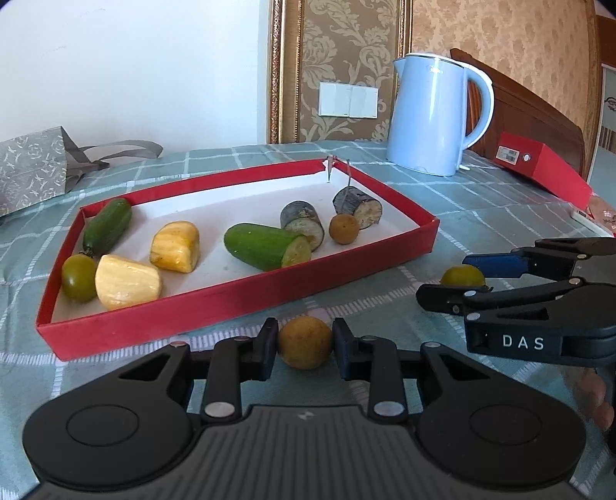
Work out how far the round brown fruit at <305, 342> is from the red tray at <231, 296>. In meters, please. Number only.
0.054
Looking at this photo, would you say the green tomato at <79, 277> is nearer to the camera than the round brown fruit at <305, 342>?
No
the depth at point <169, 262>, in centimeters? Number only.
20.1
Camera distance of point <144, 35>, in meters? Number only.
0.463
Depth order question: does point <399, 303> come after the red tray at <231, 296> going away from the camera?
Yes
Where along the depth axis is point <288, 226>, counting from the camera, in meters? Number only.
0.228
